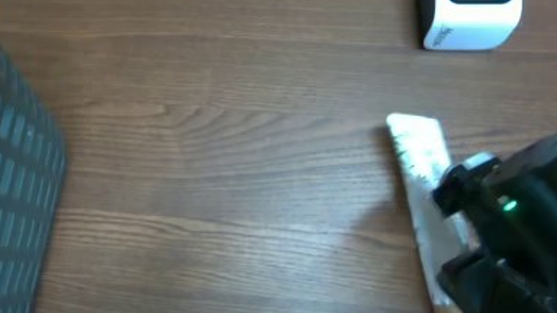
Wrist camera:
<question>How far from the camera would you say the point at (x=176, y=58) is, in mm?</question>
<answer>537 mm.</answer>
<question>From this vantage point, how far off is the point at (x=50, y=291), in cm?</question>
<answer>46.3 cm.</answer>
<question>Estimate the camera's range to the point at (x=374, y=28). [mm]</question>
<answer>562 mm.</answer>
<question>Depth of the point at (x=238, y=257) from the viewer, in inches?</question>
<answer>19.1 in.</answer>
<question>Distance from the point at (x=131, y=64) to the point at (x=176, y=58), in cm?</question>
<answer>5.3 cm.</answer>
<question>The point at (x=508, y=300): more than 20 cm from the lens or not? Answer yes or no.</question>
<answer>No.</answer>
